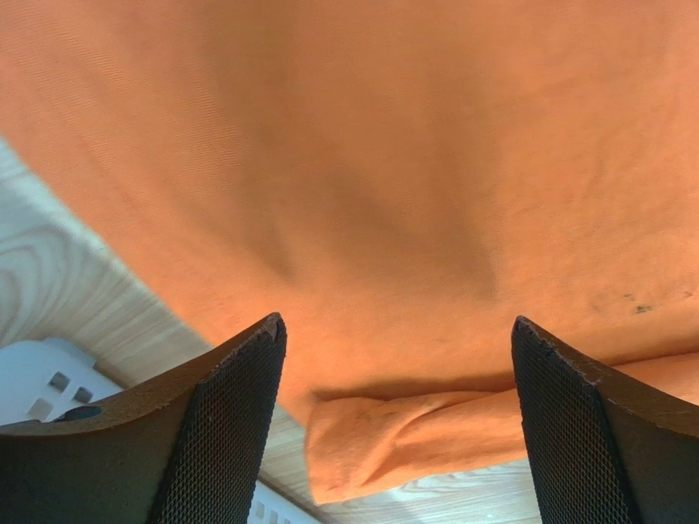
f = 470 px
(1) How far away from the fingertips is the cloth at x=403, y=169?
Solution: 4.9 centimetres
